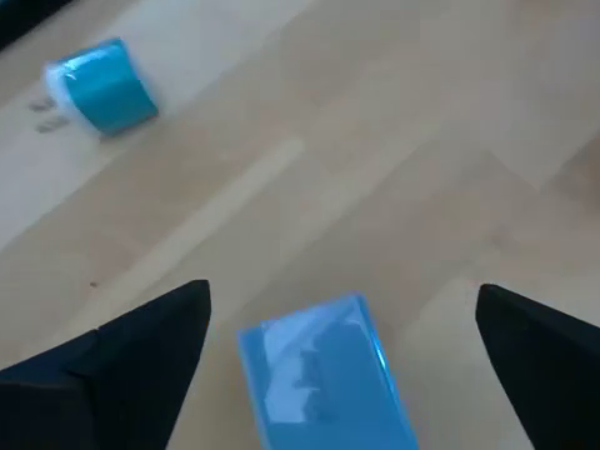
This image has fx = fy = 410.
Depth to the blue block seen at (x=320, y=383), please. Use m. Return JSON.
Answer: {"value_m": 0.12}
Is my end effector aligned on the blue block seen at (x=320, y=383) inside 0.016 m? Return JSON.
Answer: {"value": false}
